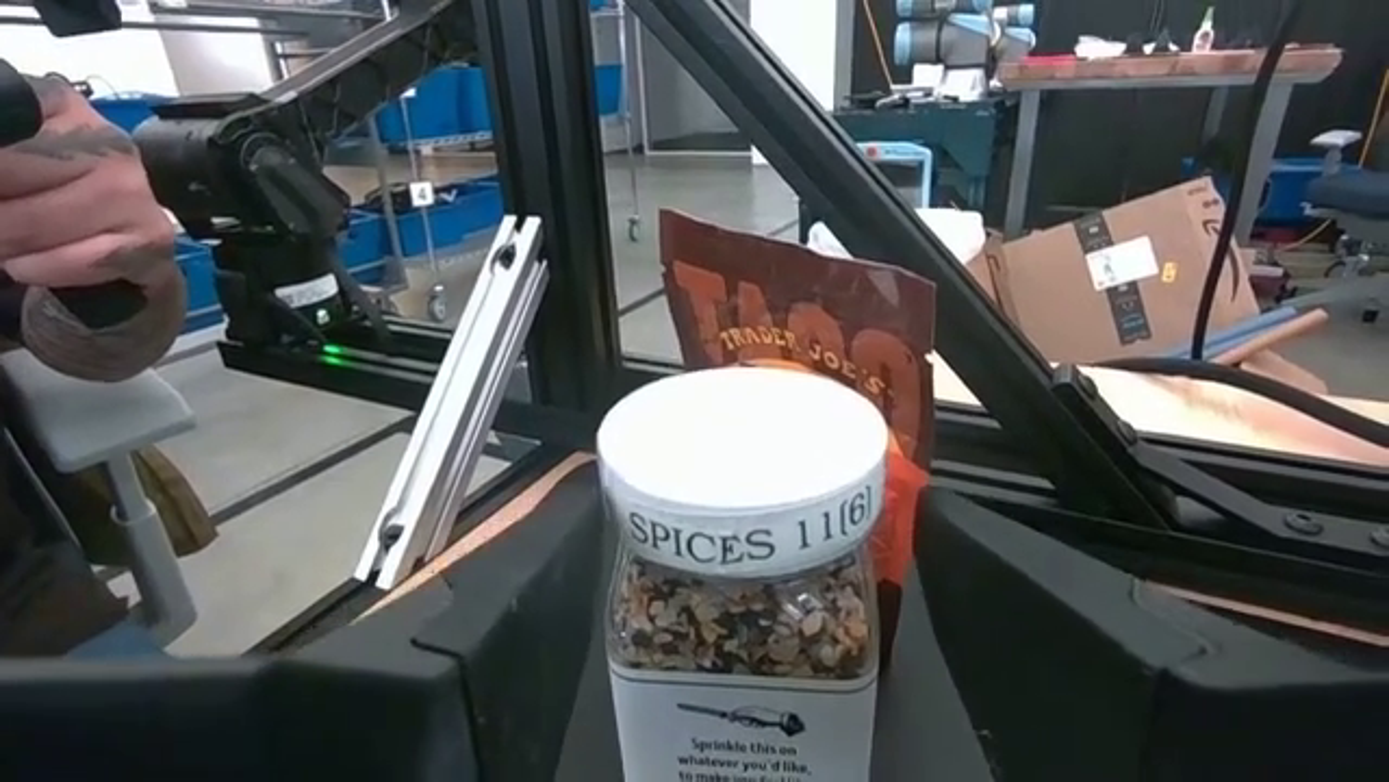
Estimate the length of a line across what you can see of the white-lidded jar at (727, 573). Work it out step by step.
Physical size ≈ 4.1 cm
Opposite edges: (613, 573), (875, 573)
Apparent size = 875 - 613 = 262 px
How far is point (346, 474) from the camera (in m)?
2.022
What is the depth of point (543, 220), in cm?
28.6
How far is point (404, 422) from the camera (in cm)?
230.2
